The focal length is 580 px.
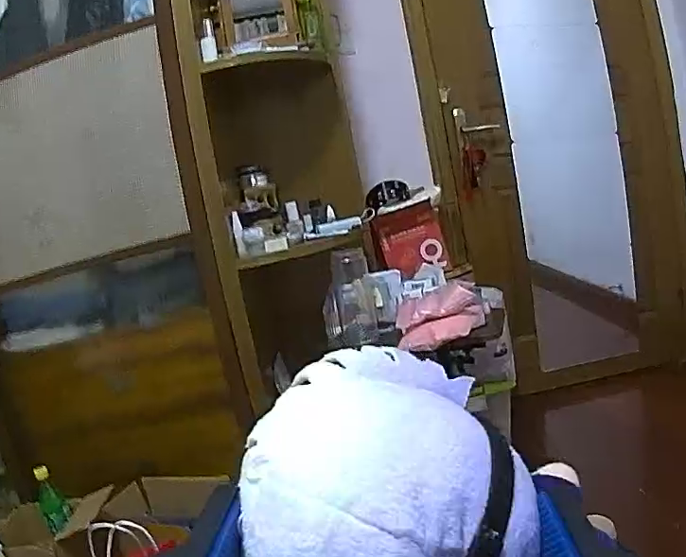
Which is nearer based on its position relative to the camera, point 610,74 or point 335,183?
point 335,183

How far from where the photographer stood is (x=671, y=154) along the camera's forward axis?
1822mm

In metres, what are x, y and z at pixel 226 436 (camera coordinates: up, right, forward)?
(-0.372, -0.284, 1.348)

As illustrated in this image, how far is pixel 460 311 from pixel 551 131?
104.6 cm

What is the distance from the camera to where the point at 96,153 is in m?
1.211

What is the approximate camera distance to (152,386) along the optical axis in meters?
1.362

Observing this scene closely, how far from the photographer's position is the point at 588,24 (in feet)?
5.843

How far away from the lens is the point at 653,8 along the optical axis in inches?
68.90

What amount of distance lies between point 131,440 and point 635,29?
6.800 ft

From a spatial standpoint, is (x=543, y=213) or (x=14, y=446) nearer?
(x=14, y=446)

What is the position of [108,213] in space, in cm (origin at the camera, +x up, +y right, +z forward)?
(15.5, -52.5, 123.3)

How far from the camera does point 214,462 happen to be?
1.359 meters

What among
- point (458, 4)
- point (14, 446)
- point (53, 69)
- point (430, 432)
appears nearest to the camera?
point (430, 432)

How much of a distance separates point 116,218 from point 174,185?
0.502 ft

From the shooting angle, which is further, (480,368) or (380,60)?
(380,60)

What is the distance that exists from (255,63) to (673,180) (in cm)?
149.8

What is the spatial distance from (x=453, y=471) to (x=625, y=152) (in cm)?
202.9

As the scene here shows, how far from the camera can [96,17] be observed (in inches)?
46.71

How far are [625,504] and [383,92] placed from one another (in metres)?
1.384

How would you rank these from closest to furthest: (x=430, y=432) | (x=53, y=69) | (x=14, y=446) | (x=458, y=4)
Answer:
(x=430, y=432) < (x=53, y=69) < (x=14, y=446) < (x=458, y=4)

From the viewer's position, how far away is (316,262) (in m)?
1.440

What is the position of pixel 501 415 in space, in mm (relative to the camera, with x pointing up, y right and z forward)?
(-375, 438, 1541)

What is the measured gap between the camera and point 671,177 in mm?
1833
